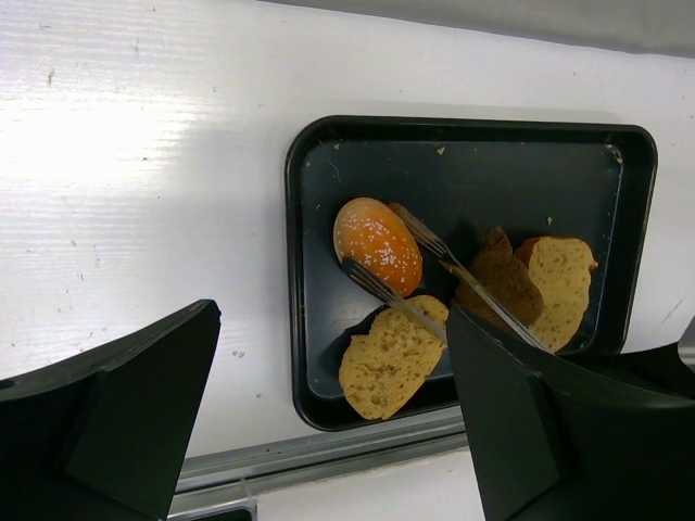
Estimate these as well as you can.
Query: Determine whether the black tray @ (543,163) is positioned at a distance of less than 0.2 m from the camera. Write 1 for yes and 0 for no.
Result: 0
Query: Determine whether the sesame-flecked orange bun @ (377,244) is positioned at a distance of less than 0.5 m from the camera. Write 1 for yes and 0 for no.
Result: 1
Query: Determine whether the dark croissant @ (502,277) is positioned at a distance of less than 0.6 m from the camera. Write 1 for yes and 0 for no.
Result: 1
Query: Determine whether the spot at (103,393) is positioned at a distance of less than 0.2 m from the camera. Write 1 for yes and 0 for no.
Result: 1
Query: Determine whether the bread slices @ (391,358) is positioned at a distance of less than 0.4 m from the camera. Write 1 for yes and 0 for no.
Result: 1
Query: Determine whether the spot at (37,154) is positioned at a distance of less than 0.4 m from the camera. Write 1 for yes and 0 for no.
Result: 1
